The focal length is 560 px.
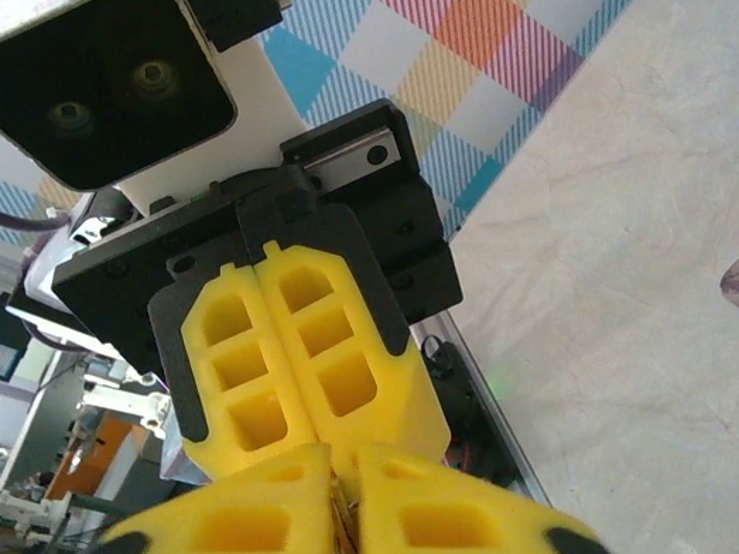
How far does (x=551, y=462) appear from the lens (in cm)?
50.7

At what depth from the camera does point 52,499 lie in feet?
10.47

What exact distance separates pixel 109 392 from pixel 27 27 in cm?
141.8

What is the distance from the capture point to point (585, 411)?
0.50 meters

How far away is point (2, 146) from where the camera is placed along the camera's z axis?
665 millimetres

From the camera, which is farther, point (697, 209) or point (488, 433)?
point (488, 433)

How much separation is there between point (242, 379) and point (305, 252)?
31 mm

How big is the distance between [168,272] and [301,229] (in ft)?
0.14

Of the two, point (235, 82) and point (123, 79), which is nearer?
point (123, 79)

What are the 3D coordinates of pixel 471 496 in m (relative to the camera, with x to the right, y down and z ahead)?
(0.013, 0.028, 0.073)

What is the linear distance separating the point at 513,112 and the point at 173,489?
368.7 centimetres

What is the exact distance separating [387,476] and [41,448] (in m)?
1.10

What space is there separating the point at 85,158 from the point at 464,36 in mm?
690

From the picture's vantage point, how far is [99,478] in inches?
139.16

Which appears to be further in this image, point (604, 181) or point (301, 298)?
point (604, 181)

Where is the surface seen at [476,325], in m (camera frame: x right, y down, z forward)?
(0.127, 0.058, 0.672)

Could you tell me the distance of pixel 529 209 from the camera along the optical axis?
66.9cm

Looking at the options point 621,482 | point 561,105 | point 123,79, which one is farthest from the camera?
point 561,105

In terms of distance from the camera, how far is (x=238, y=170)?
153 mm

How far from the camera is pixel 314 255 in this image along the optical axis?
0.12m

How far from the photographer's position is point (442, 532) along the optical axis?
2.95 inches

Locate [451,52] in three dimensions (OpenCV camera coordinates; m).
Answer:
(0.106, -0.292, 0.721)

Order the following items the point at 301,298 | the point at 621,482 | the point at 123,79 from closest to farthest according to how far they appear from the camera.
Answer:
1. the point at 123,79
2. the point at 301,298
3. the point at 621,482
